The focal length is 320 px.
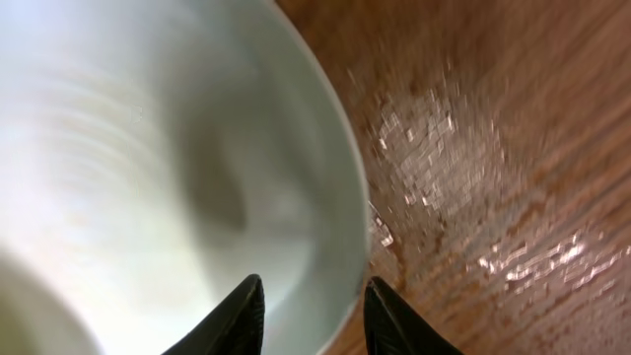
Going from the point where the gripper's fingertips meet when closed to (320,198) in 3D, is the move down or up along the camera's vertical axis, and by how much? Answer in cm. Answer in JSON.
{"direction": "up", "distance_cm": 2.8}

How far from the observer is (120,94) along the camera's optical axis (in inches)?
3.39

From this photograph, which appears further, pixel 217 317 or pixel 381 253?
pixel 381 253

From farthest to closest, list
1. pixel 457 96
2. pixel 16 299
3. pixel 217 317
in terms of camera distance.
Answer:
pixel 16 299
pixel 457 96
pixel 217 317

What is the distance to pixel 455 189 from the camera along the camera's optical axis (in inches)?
4.20

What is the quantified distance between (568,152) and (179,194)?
0.414 ft

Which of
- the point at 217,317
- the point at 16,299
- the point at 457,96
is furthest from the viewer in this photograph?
the point at 16,299

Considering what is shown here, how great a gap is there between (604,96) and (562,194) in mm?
34

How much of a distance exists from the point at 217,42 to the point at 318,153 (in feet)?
0.14

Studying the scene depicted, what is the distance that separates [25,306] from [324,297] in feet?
0.36

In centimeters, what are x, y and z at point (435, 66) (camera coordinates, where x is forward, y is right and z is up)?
(8.7, 3.3, 3.0)

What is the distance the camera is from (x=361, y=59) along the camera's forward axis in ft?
0.28

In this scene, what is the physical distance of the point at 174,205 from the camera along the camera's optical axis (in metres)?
0.10

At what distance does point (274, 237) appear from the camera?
11.0cm

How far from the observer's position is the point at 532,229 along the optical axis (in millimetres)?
115

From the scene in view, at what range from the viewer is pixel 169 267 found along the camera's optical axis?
11.1 centimetres

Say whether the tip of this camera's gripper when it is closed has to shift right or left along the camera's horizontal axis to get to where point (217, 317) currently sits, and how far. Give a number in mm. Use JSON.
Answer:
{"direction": "left", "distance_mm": 20}

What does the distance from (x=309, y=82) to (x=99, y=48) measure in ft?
0.18

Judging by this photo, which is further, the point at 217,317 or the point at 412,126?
the point at 412,126

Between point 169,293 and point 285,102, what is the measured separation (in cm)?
8.2

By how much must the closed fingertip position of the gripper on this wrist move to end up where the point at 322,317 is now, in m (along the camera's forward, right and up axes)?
(0.032, 0.004, -0.021)

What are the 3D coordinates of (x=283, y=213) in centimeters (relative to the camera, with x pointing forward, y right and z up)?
(10.5, -1.0, -1.2)

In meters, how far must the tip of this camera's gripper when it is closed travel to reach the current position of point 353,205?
0.03

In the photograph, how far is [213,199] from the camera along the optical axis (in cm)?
10.2

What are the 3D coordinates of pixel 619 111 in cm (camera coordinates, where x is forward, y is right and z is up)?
(9.8, 9.5, 2.0)

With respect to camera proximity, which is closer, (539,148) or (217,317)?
(217,317)

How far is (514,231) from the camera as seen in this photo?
11.6cm
